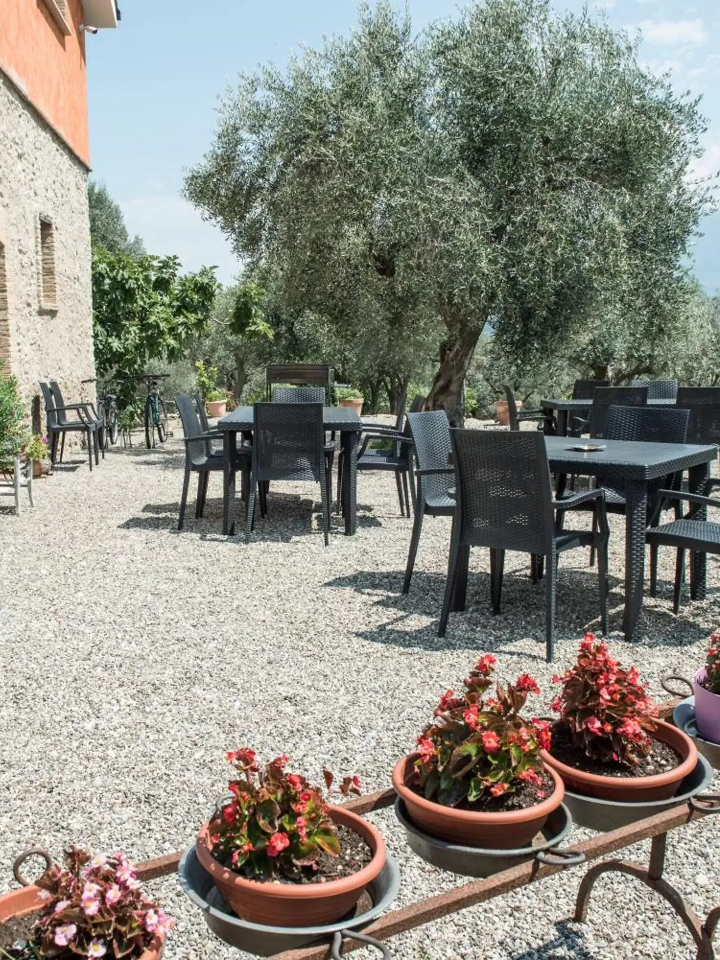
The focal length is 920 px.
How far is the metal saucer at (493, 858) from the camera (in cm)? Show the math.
Endpoints: (398, 821), (572, 827)
Actual size ≈ 30.1 cm
Size in the image = √((572 − 398)² + (827 − 821)²) = 174 px
Depth = focal length × actual size / size in the image = 920 × 30.1 / 174 = 159.1 cm
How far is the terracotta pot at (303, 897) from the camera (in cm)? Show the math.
Endpoints: (201, 866), (384, 839)
Actual size ≈ 28.3 cm
Size in the image = √((384 − 201)² + (866 − 839)²) = 185 px
Depth = focal length × actual size / size in the image = 920 × 28.3 / 185 = 140.7 cm
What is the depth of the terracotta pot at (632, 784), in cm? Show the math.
Endpoints: (564, 786), (697, 748)
Actual size ≈ 26.1 cm
Size in the image = √((697 − 564)² + (786 − 748)²) = 138 px
Depth = focal length × actual size / size in the image = 920 × 26.1 / 138 = 174.0 cm
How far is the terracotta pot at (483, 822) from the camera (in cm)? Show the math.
Endpoints: (392, 783), (564, 797)
Actual size ≈ 29.7 cm
Size in the image = √((564 − 392)² + (797 − 783)²) = 173 px
Depth = focal length × actual size / size in the image = 920 × 29.7 / 173 = 157.9 cm
